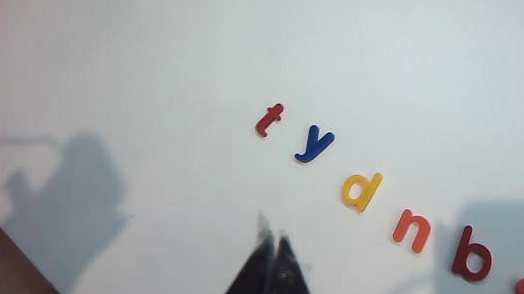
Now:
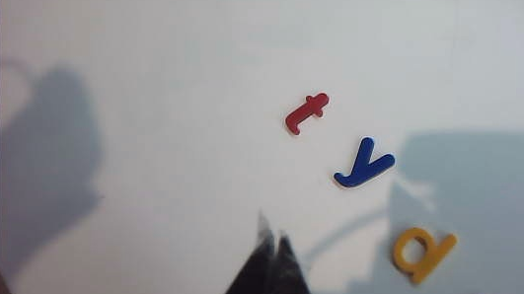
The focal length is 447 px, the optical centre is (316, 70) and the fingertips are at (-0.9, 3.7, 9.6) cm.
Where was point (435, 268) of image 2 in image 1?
[371, 198]
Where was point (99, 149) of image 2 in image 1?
[121, 184]
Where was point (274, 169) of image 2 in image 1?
[252, 164]
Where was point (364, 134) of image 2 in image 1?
[310, 123]
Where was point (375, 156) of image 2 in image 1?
[320, 136]
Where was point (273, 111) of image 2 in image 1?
[246, 125]
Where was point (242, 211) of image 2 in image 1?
[235, 206]
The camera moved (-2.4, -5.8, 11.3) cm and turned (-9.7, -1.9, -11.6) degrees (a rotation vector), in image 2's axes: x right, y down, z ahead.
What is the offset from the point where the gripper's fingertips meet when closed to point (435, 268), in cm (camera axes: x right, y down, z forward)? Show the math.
In image 1: (371, 198)
Lens distortion: small
Without the rotation = (371, 198) rotated by (9.7, 1.9, 11.6) degrees = (365, 130)
Parallax in y = 130 - 268 = -138 px
Pixels from centre = 130 - 70 = 60 px
Depth = (focal length * move down - pixels from centre * move ahead) / parallax = (447 * (-5.8) - 60 * 11.3) / (-138) = (-2592.6 - 678) / (-138) = -3270.6 / (-138) = 23.7 cm
Right of the camera = (x - centre x) * depth / focal length = (435 - 316) * 23.7 / 447 = 6.3 cm
Down from the camera = (y - centre y) * depth / focal length = (268 - 70) * 23.7 / 447 = 10.5 cm
From the fingertips = (right, down, depth) - fingertips = (6.3, 10.5, 23.7) - (-0.9, 3.7, 9.6) = (7.2, 6.8, 14.1) cm
Between the fingers? no
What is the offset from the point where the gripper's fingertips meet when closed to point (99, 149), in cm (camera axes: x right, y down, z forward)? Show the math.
In image 1: (121, 184)
Lens distortion: small
Without the rotation = (121, 184) rotated by (9.7, 1.9, 11.6) degrees = (131, 67)
Parallax in y = 67 - 149 = -82 px
Pixels from centre = 67 - 70 = -3 px
Depth = (focal length * move down - pixels from centre * move ahead) / parallax = (447 * (-5.8) - (-3) * 11.3) / (-82) = (-2592.6 - (-33.9)) / (-82) = -2558.7 / (-82) = 31.2 cm
Right of the camera = (x - centre x) * depth / focal length = (99 - 316) * 31.2 / 447 = -15.1 cm
Down from the camera = (y - centre y) * depth / focal length = (149 - 70) * 31.2 / 447 = 5.5 cm
From the fingertips = (right, down, depth) - fingertips = (-15.1, 5.5, 31.2) - (-0.9, 3.7, 9.6) = (-14.2, 1.8, 21.6) cm
Between the fingers? no
